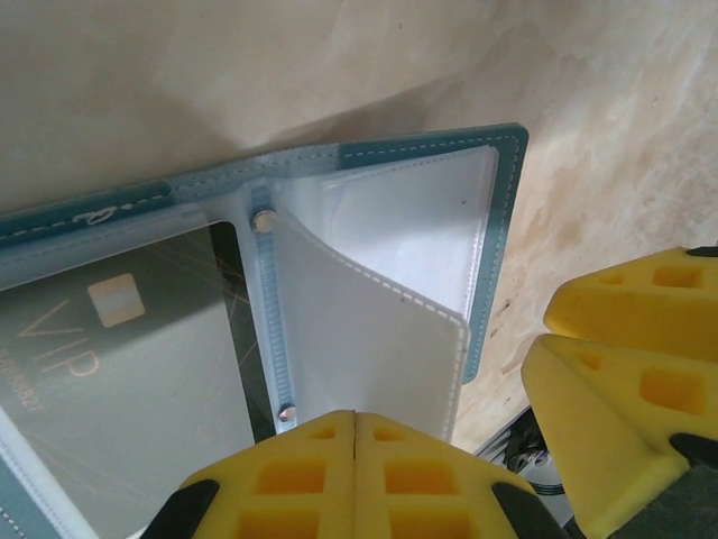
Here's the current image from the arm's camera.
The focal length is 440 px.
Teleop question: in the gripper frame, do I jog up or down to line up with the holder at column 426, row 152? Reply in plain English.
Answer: In the end effector's frame, pointing straight at the holder at column 426, row 152 requires the gripper to move up.
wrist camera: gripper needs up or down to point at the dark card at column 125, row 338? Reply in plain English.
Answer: To point straight at the dark card at column 125, row 338, the robot's hand shifts in its camera picture up.
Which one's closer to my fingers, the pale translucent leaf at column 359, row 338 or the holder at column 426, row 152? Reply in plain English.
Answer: Of the pale translucent leaf at column 359, row 338 and the holder at column 426, row 152, the one closer to the gripper's fingertips is the pale translucent leaf.
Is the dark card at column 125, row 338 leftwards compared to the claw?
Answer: yes
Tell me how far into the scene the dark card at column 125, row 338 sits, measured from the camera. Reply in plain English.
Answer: The image puts the dark card at column 125, row 338 at a depth of 97 mm.
